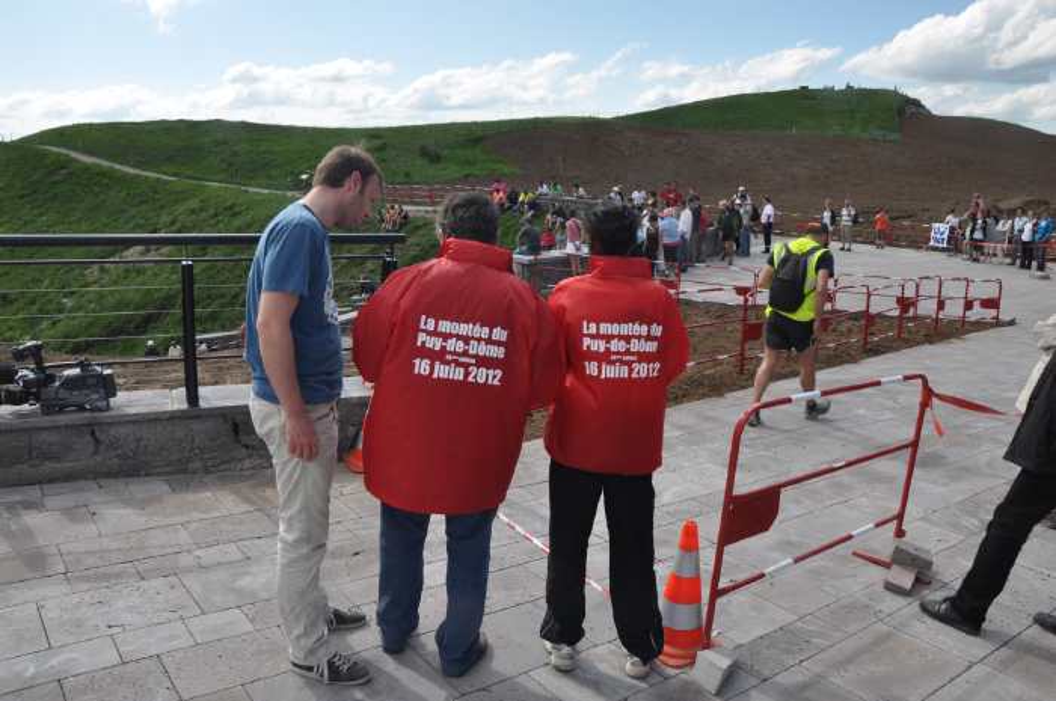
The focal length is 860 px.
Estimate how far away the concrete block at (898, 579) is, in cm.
446.7
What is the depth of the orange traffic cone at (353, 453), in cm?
585.9
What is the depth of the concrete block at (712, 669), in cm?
345.7
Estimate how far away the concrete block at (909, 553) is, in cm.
450.8
